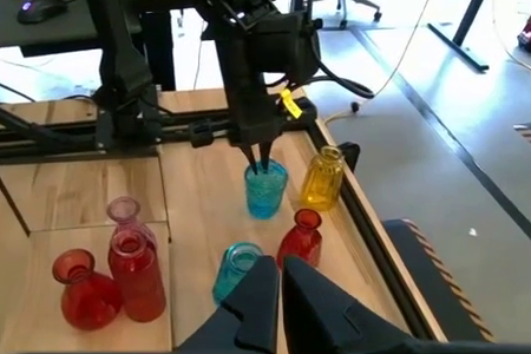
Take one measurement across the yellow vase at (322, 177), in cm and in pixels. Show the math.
Actual size ≈ 5.8 cm
Edge pixels: (307, 174), (341, 182)
Apparent size = √((341 - 307)² + (182 - 174)²) = 35 px
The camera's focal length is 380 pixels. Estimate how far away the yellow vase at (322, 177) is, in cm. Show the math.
Distance = focal length · actual size / apparent size = 380 · 5.8 / 35 = 63.0 cm
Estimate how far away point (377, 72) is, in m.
2.71
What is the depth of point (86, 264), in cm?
41.2
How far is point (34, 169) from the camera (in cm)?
69.9
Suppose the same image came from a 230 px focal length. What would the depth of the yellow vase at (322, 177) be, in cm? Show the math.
Distance = focal length · actual size / apparent size = 230 · 5.8 / 35 = 38.1 cm
